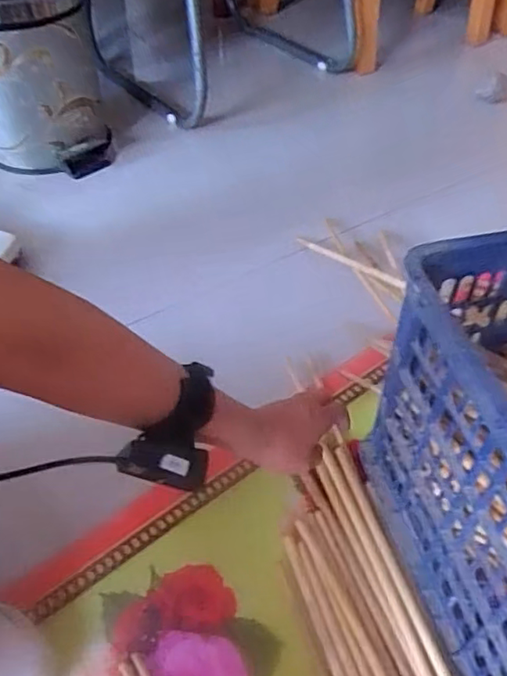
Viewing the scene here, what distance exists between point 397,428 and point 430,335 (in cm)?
14.4

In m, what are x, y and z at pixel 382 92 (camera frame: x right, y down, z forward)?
(0.289, -0.551, 1.315)

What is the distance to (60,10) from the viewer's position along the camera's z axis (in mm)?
924

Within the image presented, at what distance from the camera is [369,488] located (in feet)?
2.092

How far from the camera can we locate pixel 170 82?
1511 mm

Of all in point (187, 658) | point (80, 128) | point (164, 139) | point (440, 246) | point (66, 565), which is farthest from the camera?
point (164, 139)

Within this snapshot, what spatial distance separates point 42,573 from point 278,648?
0.242m

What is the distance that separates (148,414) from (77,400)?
5.4 centimetres

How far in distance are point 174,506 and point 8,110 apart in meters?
0.757

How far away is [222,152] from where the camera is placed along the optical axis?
1.227 meters

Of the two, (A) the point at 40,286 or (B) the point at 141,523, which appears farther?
(B) the point at 141,523

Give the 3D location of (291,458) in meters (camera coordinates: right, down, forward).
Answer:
(0.036, 0.114, 0.559)

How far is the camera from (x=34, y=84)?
96.6 cm

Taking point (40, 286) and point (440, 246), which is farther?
point (440, 246)

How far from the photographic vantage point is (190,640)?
0.545 meters

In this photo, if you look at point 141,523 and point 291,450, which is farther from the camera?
point 141,523

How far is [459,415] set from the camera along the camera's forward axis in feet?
1.478

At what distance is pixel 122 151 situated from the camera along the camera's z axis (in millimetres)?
1209

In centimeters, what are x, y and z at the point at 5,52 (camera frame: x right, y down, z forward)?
(-38.8, -44.8, 92.5)

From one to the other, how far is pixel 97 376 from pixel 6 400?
39.0 centimetres

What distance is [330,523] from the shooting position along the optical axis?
24.16 inches

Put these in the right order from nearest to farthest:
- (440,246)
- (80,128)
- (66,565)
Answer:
(440,246), (66,565), (80,128)

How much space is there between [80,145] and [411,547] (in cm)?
87.8
